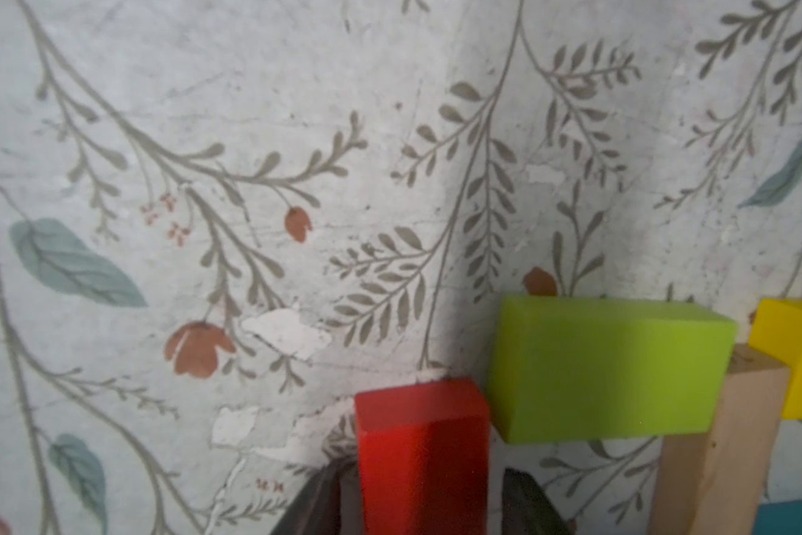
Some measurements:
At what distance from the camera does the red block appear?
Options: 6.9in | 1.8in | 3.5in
3.5in
